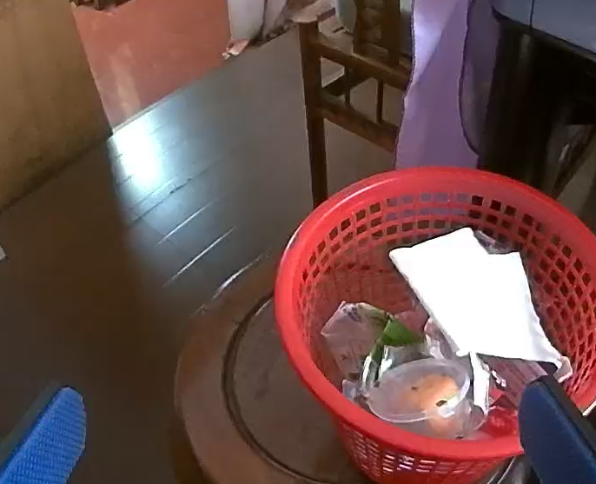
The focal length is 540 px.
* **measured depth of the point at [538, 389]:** 3.9 in
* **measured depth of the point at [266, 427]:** 17.5 in
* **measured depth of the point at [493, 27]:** 15.2 in
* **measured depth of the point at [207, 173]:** 51.9 in
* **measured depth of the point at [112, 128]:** 63.9 in
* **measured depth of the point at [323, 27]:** 33.6 in
